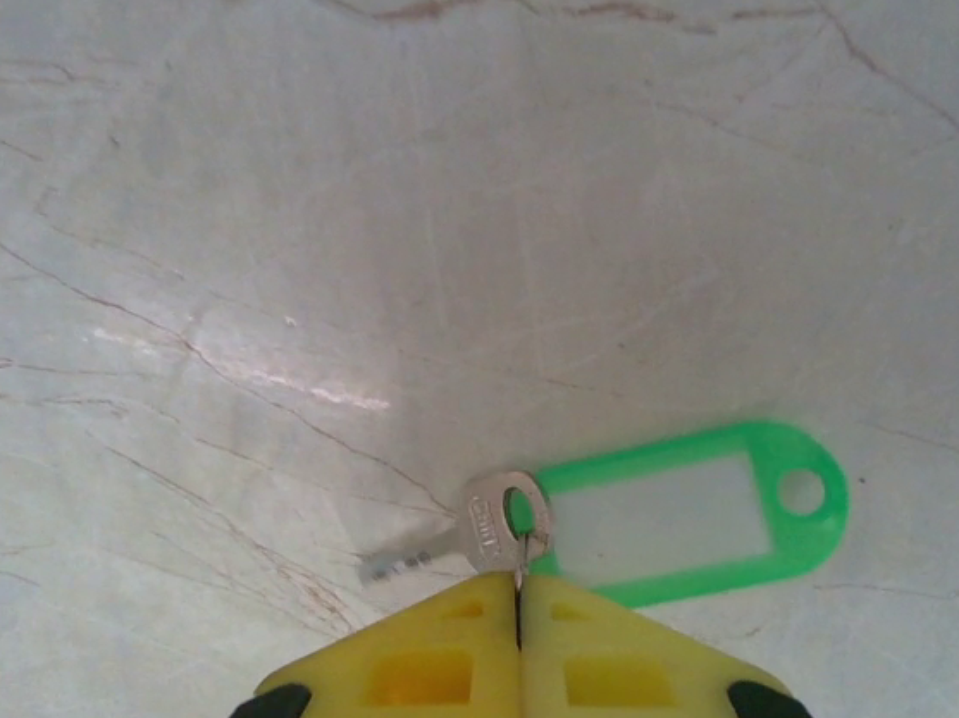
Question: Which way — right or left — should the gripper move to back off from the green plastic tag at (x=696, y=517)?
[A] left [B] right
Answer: [A]

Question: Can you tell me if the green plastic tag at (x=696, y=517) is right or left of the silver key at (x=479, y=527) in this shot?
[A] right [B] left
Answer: [A]

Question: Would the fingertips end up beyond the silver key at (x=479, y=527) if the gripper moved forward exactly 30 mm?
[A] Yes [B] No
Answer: [A]

